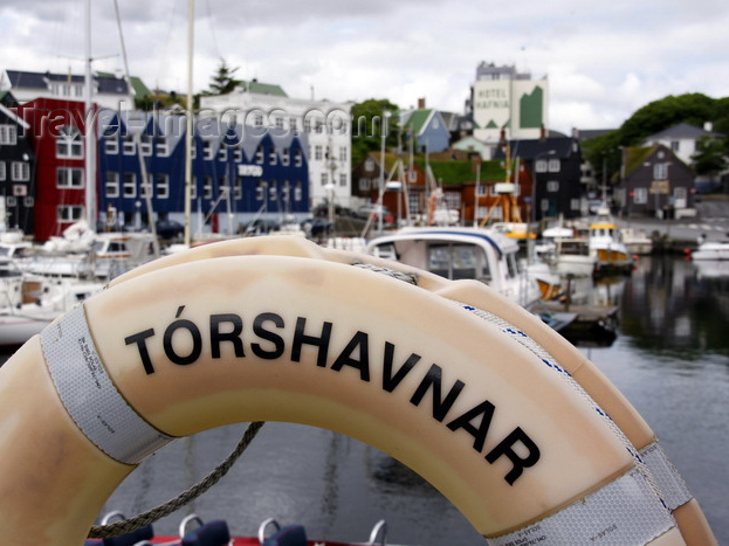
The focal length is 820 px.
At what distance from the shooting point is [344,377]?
3.13m

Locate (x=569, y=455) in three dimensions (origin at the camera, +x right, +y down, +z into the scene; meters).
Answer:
(0.75, 0.66, 3.01)

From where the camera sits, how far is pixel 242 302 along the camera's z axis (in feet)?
10.4

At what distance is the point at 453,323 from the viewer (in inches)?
122

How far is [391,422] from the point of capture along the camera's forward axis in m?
3.17

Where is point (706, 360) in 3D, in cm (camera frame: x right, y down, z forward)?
(1099, 282, 2664)

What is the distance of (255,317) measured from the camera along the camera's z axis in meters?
3.14

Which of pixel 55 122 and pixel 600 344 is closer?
pixel 55 122

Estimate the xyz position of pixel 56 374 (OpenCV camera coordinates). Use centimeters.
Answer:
(-124, 41, 330)

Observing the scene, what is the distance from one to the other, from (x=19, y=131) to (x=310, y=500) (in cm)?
4420

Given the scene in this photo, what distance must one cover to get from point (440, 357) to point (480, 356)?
0.49 feet

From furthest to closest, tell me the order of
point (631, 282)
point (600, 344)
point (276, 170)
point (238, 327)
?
point (276, 170) > point (631, 282) > point (600, 344) > point (238, 327)

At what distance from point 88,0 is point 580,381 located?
29.8 meters

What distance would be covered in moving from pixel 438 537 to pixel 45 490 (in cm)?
1004

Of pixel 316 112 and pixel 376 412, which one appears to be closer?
pixel 376 412

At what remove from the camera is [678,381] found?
23.4m

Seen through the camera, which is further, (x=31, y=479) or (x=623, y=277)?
(x=623, y=277)

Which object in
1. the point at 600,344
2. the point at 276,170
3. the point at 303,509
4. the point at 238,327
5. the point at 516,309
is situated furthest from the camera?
the point at 276,170

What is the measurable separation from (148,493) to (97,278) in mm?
16344

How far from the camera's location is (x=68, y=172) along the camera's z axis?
51.7m

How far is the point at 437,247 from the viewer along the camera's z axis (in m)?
20.3

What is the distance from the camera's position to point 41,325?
24213mm

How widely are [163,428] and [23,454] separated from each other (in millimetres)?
563
